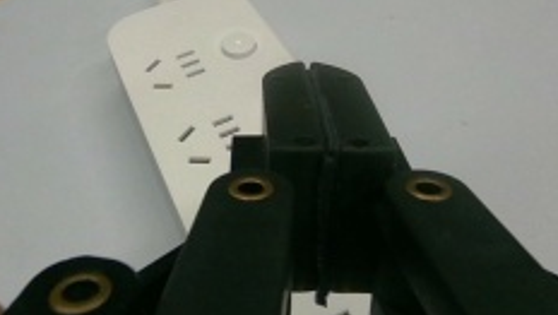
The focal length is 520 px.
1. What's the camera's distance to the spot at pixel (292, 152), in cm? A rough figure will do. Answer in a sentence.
The spot at pixel (292, 152) has a depth from the camera of 8 cm.
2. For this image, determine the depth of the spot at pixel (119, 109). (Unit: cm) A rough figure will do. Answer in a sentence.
Along the camera's viewing axis, the spot at pixel (119, 109) is 25 cm out.
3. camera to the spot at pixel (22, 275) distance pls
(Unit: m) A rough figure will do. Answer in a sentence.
The depth of the spot at pixel (22, 275) is 0.20 m.
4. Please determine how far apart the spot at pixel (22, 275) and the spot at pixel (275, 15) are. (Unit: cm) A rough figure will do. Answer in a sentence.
A straight line from the spot at pixel (22, 275) to the spot at pixel (275, 15) would be 18 cm long.
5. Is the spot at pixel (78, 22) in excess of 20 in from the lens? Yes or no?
No.
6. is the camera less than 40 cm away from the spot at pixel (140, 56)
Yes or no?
Yes.
